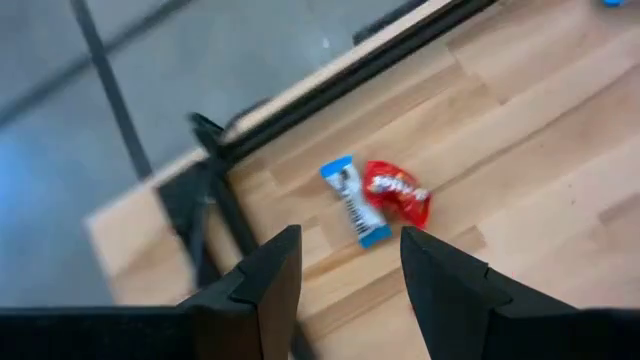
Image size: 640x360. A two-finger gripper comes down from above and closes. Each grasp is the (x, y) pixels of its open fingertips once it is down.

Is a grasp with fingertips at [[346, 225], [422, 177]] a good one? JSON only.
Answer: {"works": true}

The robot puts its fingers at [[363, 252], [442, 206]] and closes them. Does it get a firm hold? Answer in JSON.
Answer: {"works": false, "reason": "slips"}

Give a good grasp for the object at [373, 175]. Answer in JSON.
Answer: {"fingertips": [[337, 204], [423, 176]]}

